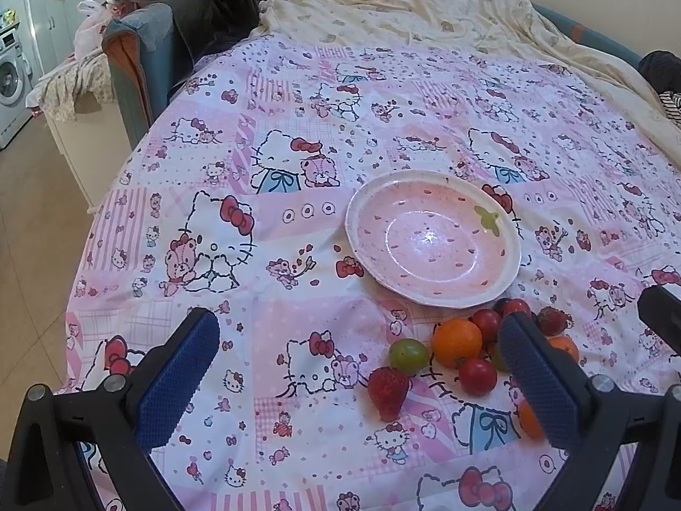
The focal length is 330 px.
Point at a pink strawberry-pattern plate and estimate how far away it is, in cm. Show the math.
Position in the image: (431, 237)
Edge pixels: (352, 198), (513, 278)
Size in pixels = sqrt((513 - 352)^2 + (278 - 198)^2) = 180 px
Real size: about 19.7 cm
Depth = focal length * real size / size in pixels = 330 * 19.7 / 180 = 36.1 cm
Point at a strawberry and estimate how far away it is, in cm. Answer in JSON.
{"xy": [387, 383], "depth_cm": 22.2}
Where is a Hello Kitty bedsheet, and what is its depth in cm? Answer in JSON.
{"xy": [223, 213], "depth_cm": 33.9}
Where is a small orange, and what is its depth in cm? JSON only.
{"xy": [458, 339], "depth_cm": 25.3}
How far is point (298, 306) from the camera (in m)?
0.271
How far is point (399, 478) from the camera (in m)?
0.165
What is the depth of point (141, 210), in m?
0.313
